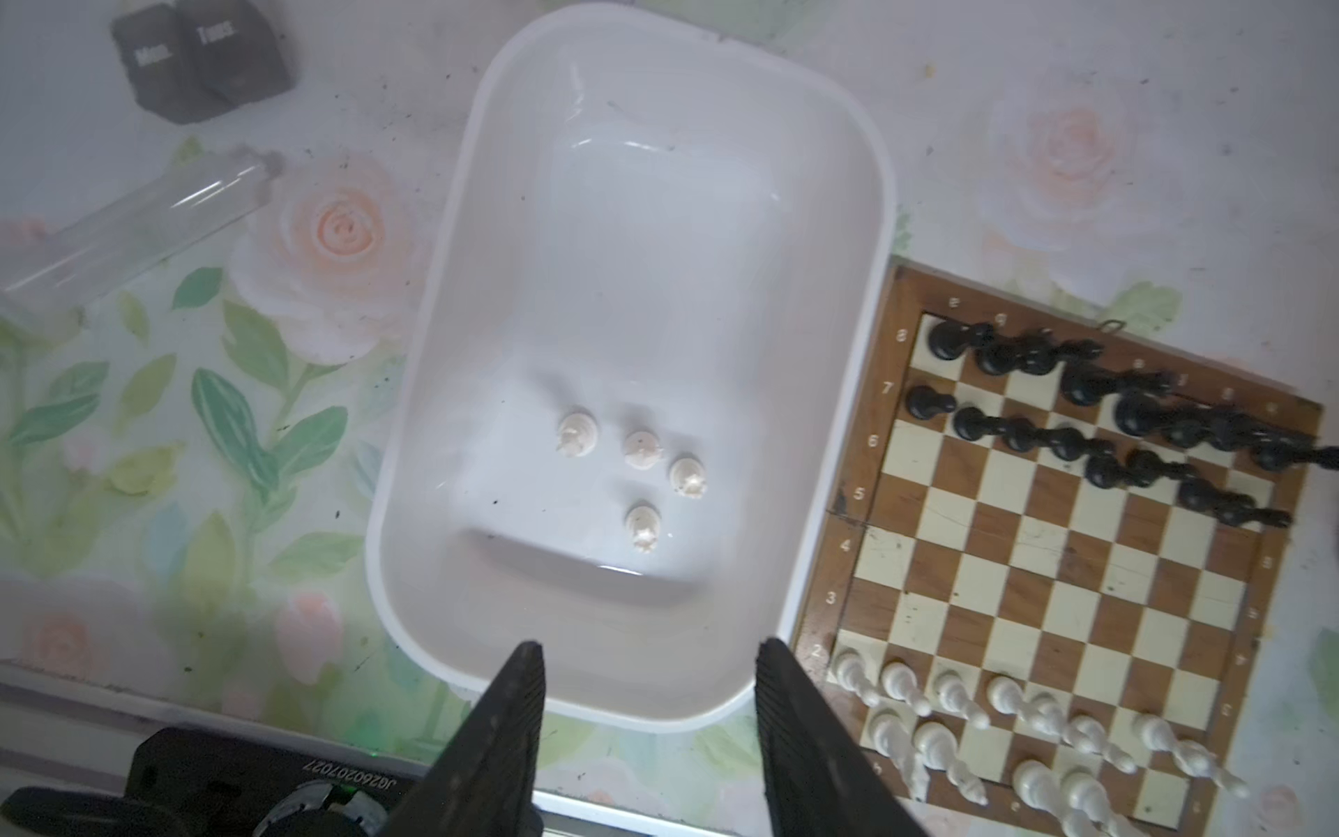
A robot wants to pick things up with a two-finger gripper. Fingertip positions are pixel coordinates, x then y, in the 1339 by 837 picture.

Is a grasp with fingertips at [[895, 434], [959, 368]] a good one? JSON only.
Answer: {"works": true}

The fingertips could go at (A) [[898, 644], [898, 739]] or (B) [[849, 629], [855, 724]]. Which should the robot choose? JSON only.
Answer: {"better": "B", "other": "misses"}

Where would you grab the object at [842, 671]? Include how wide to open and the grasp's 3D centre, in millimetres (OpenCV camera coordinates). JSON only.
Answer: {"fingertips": [[826, 700], [877, 651]], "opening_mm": 33, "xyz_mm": [97, 124, 229]}

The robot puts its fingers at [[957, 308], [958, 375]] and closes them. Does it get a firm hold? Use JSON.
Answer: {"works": true}

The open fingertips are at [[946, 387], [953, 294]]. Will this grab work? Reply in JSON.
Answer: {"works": true}

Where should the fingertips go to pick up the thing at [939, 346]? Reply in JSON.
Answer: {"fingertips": [[937, 318], [1060, 391]]}

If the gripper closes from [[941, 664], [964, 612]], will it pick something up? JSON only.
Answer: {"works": false, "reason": "misses"}

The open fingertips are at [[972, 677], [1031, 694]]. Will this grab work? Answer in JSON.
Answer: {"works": false, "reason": "finger_hits_object"}

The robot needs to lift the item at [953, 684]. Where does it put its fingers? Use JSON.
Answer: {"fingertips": [[925, 688], [978, 698]]}

